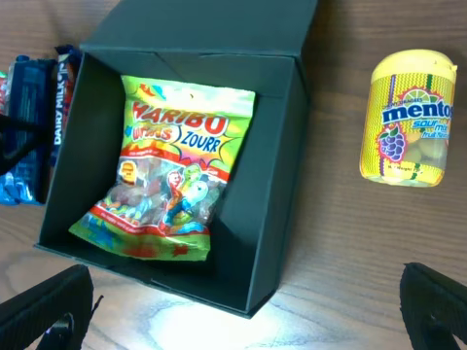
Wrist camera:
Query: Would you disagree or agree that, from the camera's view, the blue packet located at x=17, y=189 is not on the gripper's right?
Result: agree
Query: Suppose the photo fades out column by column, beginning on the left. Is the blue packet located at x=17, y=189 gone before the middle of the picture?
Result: yes
